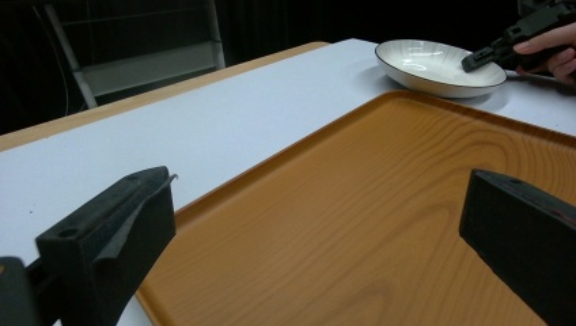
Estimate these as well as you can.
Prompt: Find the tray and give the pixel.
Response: (353, 224)

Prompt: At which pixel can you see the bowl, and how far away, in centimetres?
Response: (438, 64), 48.1 cm

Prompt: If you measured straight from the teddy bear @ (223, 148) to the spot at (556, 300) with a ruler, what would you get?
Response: I'd need a view that shows the teddy bear, and this one doesn't.

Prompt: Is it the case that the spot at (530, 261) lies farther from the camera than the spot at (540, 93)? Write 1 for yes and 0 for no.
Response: 0

